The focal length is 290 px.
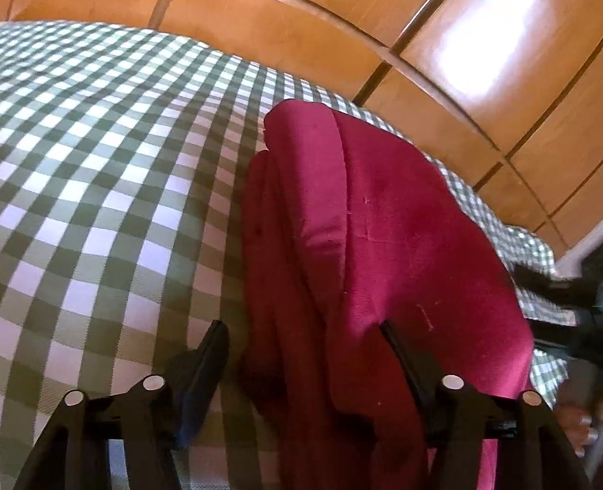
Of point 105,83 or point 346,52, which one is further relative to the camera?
point 346,52

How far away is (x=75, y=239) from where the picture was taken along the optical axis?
0.383 feet

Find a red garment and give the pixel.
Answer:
[379, 246]

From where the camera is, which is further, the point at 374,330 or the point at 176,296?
the point at 176,296

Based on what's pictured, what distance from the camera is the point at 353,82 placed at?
1.552 ft

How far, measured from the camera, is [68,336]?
0.292 ft

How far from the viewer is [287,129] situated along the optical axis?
0.485ft

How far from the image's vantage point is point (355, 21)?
1.264 feet

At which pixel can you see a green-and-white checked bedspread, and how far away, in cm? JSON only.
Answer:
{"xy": [67, 184], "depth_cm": 13.1}

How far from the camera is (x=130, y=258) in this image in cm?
12.9

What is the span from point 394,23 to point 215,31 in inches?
11.99

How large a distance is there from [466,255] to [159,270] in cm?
15.6

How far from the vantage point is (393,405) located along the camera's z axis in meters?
0.074

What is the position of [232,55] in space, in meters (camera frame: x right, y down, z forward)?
(-0.106, -0.294, 0.376)

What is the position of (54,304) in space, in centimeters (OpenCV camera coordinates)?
(-10.9, 2.5, 9.3)

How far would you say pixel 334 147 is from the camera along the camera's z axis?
0.146 meters

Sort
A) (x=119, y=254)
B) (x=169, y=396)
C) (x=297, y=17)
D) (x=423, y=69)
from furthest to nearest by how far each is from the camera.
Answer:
(x=423, y=69)
(x=297, y=17)
(x=119, y=254)
(x=169, y=396)

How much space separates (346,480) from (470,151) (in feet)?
2.263

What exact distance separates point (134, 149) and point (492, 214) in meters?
0.701
